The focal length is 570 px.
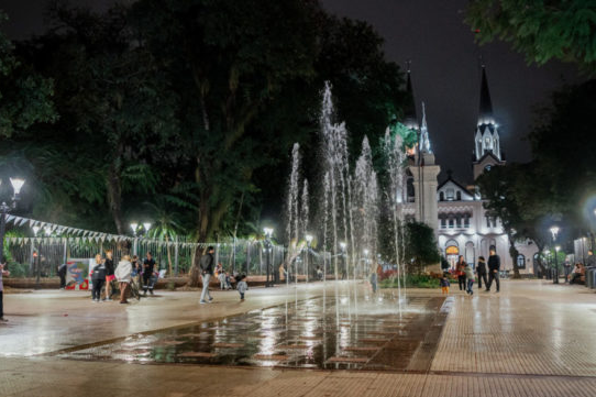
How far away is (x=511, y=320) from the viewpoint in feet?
40.9

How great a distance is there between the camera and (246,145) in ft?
97.3

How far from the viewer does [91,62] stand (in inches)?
1035

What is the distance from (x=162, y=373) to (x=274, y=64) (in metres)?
22.6

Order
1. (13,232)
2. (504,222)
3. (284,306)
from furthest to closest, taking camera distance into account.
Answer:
(504,222)
(13,232)
(284,306)

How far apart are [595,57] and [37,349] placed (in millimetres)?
9176

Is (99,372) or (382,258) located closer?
(99,372)

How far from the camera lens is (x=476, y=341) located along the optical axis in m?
9.14

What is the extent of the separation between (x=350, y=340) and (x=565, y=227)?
170 feet

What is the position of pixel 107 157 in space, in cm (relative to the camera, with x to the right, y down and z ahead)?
(-956, -204, 2911)

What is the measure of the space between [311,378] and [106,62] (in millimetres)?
23607

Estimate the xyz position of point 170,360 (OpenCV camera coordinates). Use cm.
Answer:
(-168, 215, 770)

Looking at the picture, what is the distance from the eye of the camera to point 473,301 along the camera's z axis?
1899 centimetres

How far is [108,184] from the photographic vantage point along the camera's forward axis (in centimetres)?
2966

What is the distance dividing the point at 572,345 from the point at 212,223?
79.6 ft

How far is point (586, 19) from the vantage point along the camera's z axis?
24.7ft

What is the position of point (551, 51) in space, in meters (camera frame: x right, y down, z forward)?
(3.78, -2.20, 8.34)

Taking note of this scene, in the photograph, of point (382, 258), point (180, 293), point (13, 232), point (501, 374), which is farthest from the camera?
point (382, 258)

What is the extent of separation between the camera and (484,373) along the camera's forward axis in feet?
21.3

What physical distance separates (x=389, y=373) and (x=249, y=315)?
321 inches

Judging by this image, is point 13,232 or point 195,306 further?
point 13,232

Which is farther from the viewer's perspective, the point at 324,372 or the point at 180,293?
the point at 180,293

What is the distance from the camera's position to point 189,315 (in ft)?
47.5
